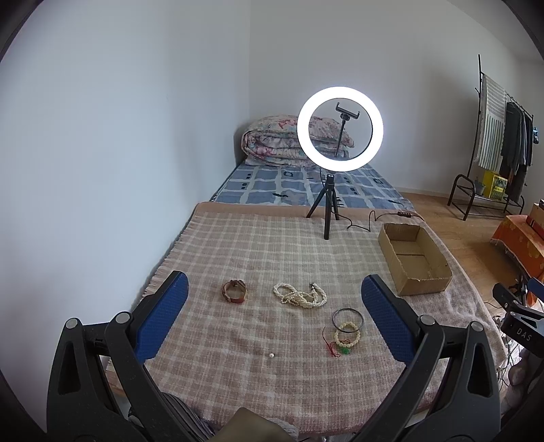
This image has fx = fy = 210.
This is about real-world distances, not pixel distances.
(1) What's the as-the-crow-flies distance from pixel <411, 191> to pixel <377, 315>?
Solution: Roughly 2326 mm in a straight line.
(2) Say how far pixel <388, 256> is from pixel <309, 85>.
Solution: I get 1567 mm.
(3) Depth estimate for pixel <309, 85>, please.
Solution: 1522 mm, roughly.
(4) Please tell me the depth of pixel <158, 145> as seen from the camera.
Solution: Approximately 499 mm.
(5) What depth does the camera see pixel <377, 315> at?
Solution: 84 mm from the camera.
(6) How far away from the viewer does pixel <113, 250> sit?
Solution: Roughly 350 mm.
(7) Estimate the distance from the camera to pixel <411, 191>.
Solution: Estimated at 1891 mm.
(8) Pixel <388, 256>: less than 220 mm from camera? Answer yes or no.
Solution: no
